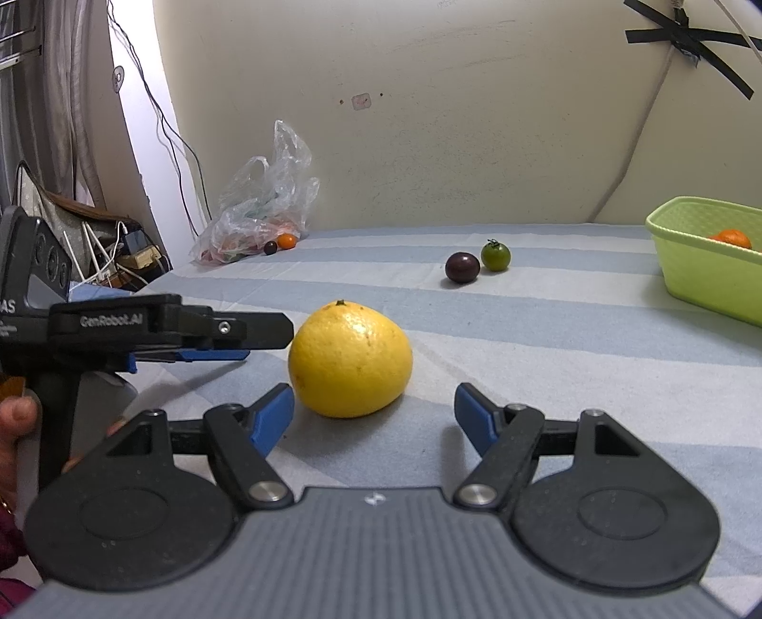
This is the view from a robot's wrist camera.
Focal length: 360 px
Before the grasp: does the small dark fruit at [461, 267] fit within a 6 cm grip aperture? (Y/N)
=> Y
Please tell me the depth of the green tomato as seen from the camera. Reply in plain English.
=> Around 29.7 cm.
